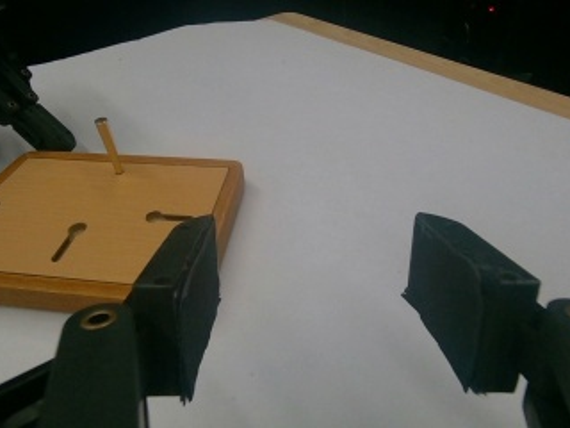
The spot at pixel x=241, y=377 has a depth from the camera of 181 millimetres.
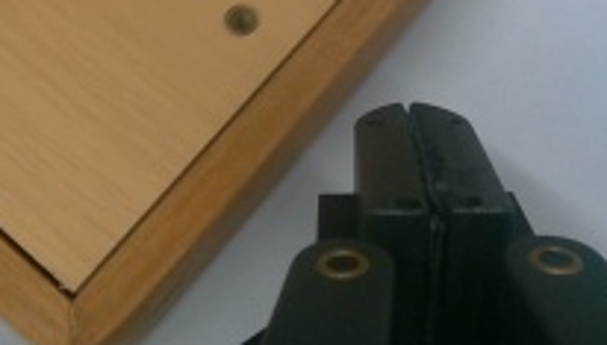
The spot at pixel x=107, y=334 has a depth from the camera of 103 millimetres.
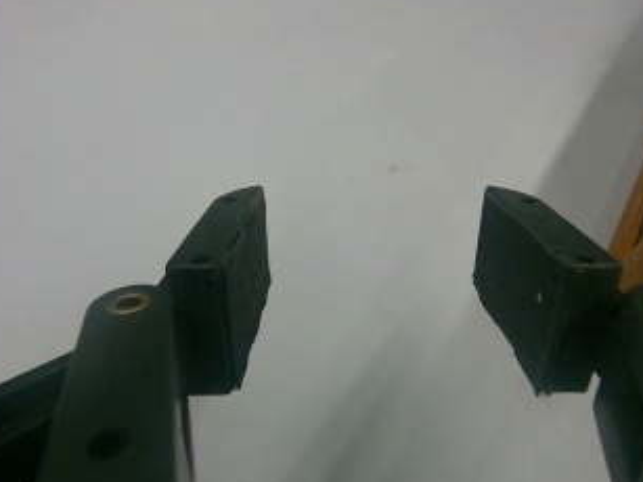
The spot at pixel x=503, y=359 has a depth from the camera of 147 millimetres.
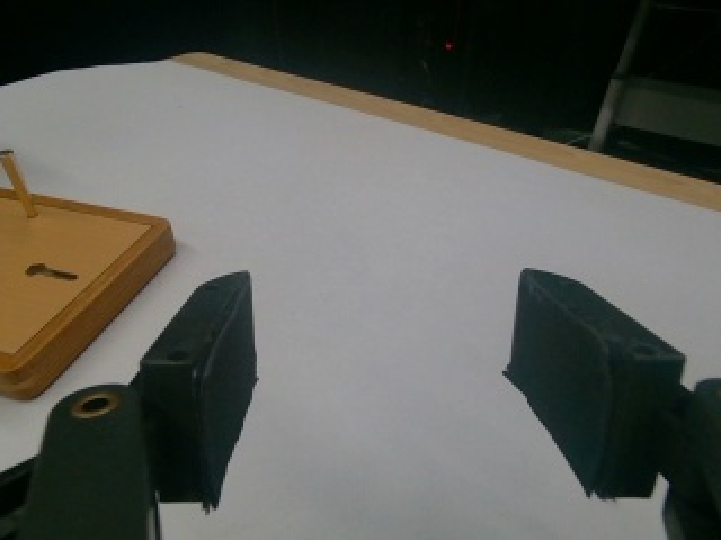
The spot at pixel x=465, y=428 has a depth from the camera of 207 millimetres.
